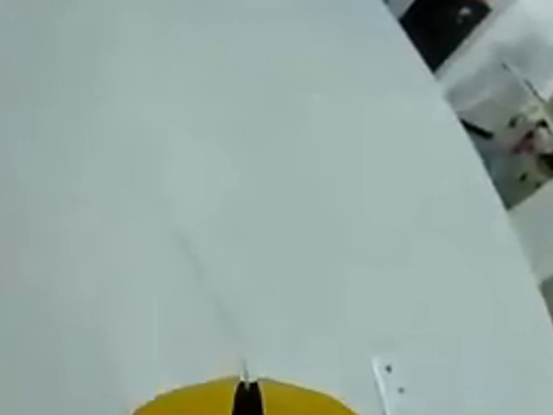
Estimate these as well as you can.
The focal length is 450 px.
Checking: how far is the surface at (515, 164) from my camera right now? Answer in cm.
273.9
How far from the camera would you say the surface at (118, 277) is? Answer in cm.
42.2
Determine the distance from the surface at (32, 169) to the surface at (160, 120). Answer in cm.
19.3
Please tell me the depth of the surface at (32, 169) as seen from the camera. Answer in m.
0.425
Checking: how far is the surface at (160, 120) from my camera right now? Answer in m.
0.567
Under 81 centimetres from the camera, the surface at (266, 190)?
yes
